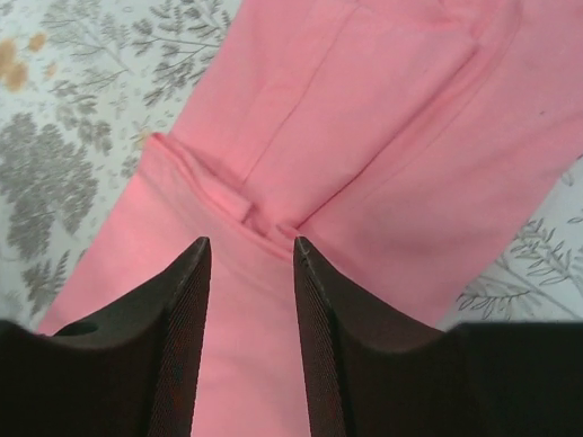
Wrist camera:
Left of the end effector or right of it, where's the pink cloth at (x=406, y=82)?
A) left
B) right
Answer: B)
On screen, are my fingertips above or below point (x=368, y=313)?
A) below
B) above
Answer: B)
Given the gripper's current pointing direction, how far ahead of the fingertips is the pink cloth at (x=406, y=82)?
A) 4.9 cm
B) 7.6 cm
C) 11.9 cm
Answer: C)
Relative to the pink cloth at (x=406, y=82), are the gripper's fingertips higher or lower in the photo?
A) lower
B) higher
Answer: A)
